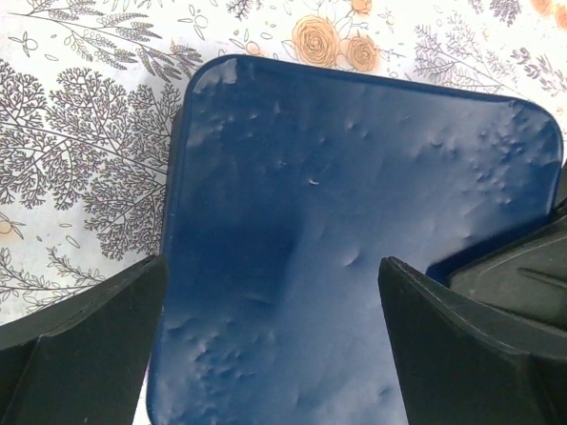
> Please tell me whether the point at (x=174, y=84) or the point at (x=310, y=159) is farther from the camera. Answer in a sentence.
Of the point at (x=174, y=84) and the point at (x=310, y=159), the more remote from the camera is the point at (x=174, y=84).
> Please tell me whether the point at (x=306, y=254) or the point at (x=145, y=266) is farther from the camera. Answer in a sentence.
Of the point at (x=306, y=254) and the point at (x=145, y=266), the more remote from the camera is the point at (x=306, y=254).
> How far back from the lens is the point at (x=396, y=228) in centimeters? A rough figure will do. Answer in a sentence.
The point at (x=396, y=228) appears at a camera distance of 19 cm.
> More than 8.3 cm between the camera and the point at (x=163, y=244)? Return a boolean.
True
